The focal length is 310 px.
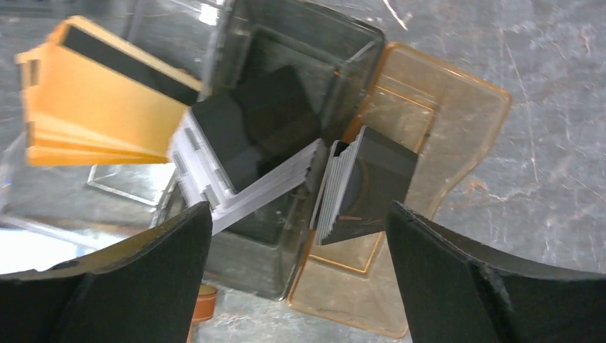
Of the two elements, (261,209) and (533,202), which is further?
(533,202)

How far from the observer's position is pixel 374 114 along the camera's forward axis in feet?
0.76

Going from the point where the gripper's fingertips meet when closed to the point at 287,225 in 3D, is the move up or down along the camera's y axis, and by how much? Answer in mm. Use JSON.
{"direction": "down", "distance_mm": 24}

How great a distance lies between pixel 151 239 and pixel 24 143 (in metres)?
0.19

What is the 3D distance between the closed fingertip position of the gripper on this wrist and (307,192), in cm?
7.9

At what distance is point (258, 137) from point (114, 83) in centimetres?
8.6

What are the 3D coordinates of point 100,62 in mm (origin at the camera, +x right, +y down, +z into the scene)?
(-111, -61, 169)

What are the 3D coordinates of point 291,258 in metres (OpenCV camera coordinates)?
(-0.007, 0.059, 0.214)

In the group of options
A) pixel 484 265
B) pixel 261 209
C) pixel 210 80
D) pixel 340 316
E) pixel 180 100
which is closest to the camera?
pixel 484 265

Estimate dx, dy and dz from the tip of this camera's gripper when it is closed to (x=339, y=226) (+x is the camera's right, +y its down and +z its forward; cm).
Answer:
(2.3, 1.5, 2.9)

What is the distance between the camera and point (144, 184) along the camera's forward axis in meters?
0.22

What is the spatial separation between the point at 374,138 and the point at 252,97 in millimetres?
76

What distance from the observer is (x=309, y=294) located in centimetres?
25.1

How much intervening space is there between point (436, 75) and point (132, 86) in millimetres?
209

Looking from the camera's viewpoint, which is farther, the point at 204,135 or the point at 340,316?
the point at 340,316

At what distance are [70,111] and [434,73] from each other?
238mm

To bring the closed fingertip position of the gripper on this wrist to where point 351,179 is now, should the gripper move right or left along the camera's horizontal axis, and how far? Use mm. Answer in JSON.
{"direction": "right", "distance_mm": 31}

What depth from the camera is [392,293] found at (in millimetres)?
259

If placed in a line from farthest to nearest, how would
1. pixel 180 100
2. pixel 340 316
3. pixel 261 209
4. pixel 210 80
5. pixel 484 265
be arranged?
pixel 340 316 → pixel 261 209 → pixel 180 100 → pixel 210 80 → pixel 484 265

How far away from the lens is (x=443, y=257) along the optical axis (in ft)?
0.29

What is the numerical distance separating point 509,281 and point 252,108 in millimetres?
154

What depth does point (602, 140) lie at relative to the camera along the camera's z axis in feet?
0.84

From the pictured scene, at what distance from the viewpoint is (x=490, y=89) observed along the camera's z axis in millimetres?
238

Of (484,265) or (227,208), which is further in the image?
(227,208)

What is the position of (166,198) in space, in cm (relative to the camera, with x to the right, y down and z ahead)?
(-10.0, 1.9, 22.8)

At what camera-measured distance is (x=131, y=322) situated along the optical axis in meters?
0.08

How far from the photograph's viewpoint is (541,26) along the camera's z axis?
0.23 metres
